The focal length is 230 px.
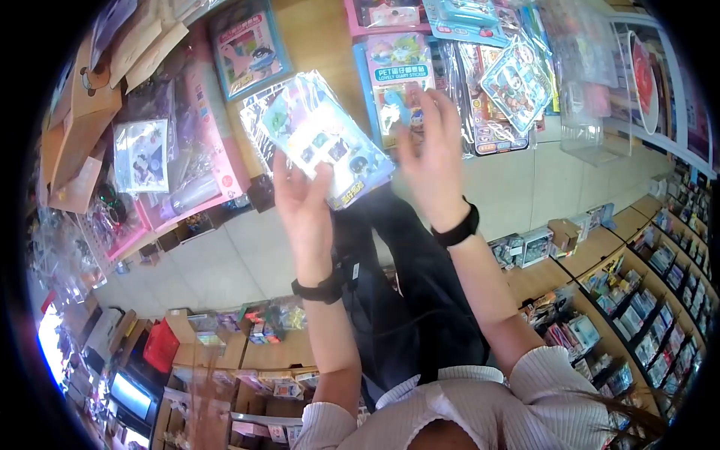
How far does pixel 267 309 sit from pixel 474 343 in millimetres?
1243

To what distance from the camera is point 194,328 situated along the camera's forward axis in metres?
1.234

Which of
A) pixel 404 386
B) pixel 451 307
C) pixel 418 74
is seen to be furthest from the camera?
pixel 451 307

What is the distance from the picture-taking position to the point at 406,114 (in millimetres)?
254

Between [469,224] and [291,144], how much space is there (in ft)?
0.716

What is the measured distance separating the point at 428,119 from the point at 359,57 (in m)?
0.117

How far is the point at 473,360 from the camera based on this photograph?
0.349 meters

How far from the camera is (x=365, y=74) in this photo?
0.741ft

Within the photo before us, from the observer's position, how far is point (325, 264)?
0.275m

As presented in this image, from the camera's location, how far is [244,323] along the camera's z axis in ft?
4.072

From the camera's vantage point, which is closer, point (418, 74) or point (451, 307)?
point (418, 74)

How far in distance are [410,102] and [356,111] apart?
0.078 m

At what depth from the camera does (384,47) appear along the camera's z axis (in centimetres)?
20.5

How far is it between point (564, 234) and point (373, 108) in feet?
5.751

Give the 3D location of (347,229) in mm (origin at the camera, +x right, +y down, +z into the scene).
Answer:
(-76, -7, 619)

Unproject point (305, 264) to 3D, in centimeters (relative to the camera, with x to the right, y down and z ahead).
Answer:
(-8.1, 3.7, 25.8)

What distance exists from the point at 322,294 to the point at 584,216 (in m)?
2.112

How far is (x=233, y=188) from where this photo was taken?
26.1 cm

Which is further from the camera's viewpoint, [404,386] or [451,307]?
[451,307]

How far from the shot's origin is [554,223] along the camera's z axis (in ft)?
4.384

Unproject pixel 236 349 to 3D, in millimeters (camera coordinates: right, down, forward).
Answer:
(-979, 832, 1261)

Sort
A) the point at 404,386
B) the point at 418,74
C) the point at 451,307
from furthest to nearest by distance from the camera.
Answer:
the point at 451,307
the point at 404,386
the point at 418,74
